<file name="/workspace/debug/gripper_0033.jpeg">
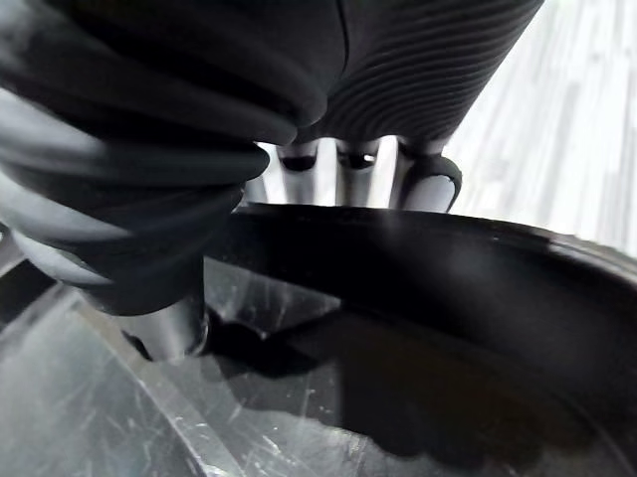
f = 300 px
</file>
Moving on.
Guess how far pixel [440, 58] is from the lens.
about 0.053 meters

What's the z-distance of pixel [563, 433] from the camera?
about 0.072 meters

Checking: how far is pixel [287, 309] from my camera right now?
about 0.101 meters

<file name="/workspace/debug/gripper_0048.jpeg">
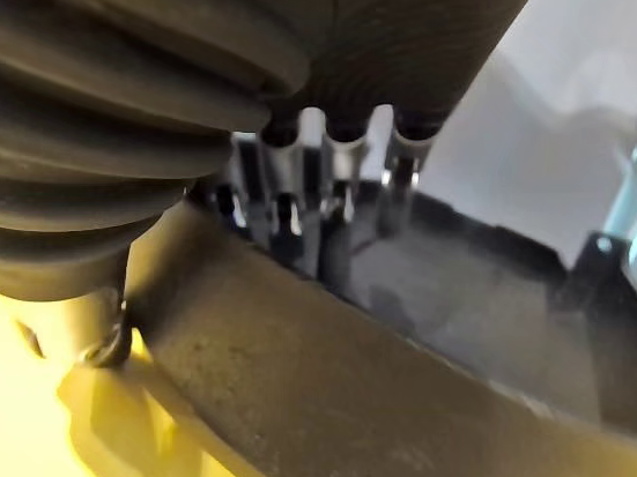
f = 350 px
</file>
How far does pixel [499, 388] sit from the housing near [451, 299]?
about 0.048 meters

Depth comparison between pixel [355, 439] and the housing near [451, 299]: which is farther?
the housing near [451, 299]

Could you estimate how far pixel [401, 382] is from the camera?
about 0.075 meters

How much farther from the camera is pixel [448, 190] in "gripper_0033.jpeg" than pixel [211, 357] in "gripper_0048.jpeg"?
0.025 meters

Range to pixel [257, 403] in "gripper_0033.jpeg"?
about 0.080 meters

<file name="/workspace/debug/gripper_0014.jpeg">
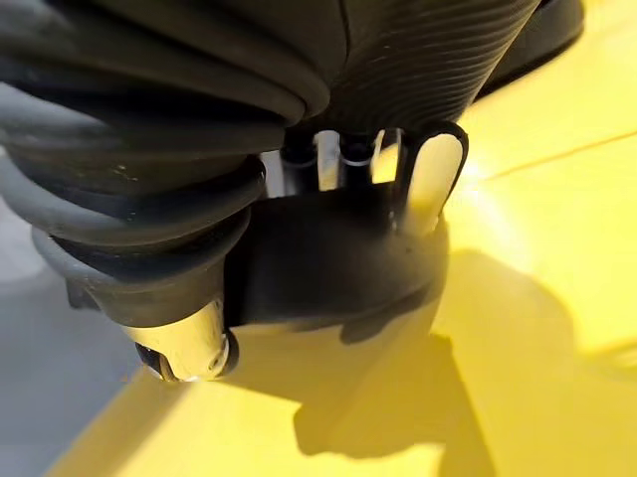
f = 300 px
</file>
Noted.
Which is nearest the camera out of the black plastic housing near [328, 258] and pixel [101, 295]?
pixel [101, 295]

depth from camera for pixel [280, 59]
about 0.051 meters

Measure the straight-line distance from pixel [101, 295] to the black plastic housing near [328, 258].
about 0.063 meters

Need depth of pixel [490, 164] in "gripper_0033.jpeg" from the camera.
about 0.796 meters

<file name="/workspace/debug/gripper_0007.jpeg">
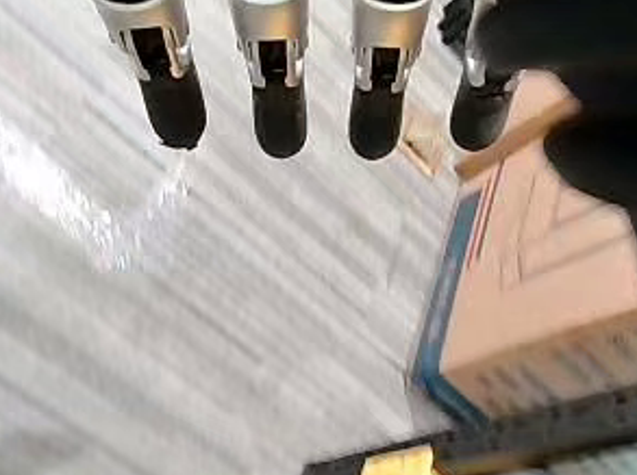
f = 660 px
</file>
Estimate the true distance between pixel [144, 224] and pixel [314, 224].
about 0.261 meters

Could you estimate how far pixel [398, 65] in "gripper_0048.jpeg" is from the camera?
about 0.074 meters

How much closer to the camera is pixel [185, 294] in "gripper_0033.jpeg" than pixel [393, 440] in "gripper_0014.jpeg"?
0.028 meters

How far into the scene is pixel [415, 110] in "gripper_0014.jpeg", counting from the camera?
about 0.076 meters

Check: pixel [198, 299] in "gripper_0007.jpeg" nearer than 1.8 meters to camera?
yes

